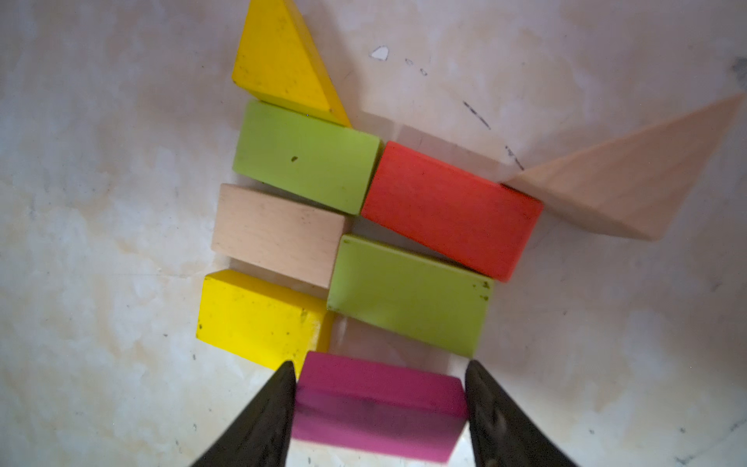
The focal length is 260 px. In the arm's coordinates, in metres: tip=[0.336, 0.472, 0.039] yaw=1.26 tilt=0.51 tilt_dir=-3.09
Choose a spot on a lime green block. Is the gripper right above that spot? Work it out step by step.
Lime green block: pixel (395, 289)
Spot straight below the gripper: (376, 379)
Error right in the picture ≈ 0.005 m
Error up in the picture ≈ 0.029 m
Picture right, in the arm's axes = (cos(yaw), sin(yaw)) = (cos(1.26), sin(1.26)) = (0.306, 0.952)
Picture up, in the arm's axes = (-sin(yaw), cos(yaw)) = (-0.952, 0.306)
Move = error right × picture right + error up × picture up = 0.005 × (0.306, 0.952) + 0.029 × (-0.952, 0.306) = (-0.026, 0.014) m
New position = tip + move = (0.336, 0.472) + (-0.026, 0.014) = (0.310, 0.486) m
Distance to move = √((-0.026)² + 0.014²) = 0.030 m
Lined up (within 0.02 m)? 0.030 ≥ 0.02, so no
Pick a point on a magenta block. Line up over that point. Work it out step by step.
Magenta block: pixel (367, 406)
Spot straight below the gripper: (376, 379)
Error right in the picture ≈ -0.002 m
Error up in the picture ≈ -0.004 m
Picture right, in the arm's axes = (cos(yaw), sin(yaw)) = (cos(1.26), sin(1.26)) = (0.306, 0.952)
Picture up, in the arm's axes = (-sin(yaw), cos(yaw)) = (-0.952, 0.306)
Move = error right × picture right + error up × picture up = -0.002 × (0.306, 0.952) + (-0.004) × (-0.952, 0.306) = (0.003, -0.003) m
New position = tip + move = (0.336, 0.472) + (0.003, -0.003) = (0.339, 0.469) m
Distance to move = √(0.003² + (-0.003)²) = 0.004 m
Lined up before moving (within 0.02 m)? 0.004 < 0.02, so yes
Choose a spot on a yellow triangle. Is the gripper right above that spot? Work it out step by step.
Yellow triangle: pixel (278, 69)
Spot straight below the gripper: (376, 379)
Error right in the picture ≈ -0.035 m
Error up in the picture ≈ 0.104 m
Picture right, in the arm's axes = (cos(yaw), sin(yaw)) = (cos(1.26), sin(1.26)) = (0.306, 0.952)
Picture up, in the arm's axes = (-sin(yaw), cos(yaw)) = (-0.952, 0.306)
Move = error right × picture right + error up × picture up = -0.035 × (0.306, 0.952) + 0.104 × (-0.952, 0.306) = (-0.110, -0.001) m
New position = tip + move = (0.336, 0.472) + (-0.110, -0.001) = (0.226, 0.471) m
Distance to move = √((-0.110)² + (-0.001)²) = 0.110 m
Lined up (within 0.02 m)? 0.110 ≥ 0.02, so no
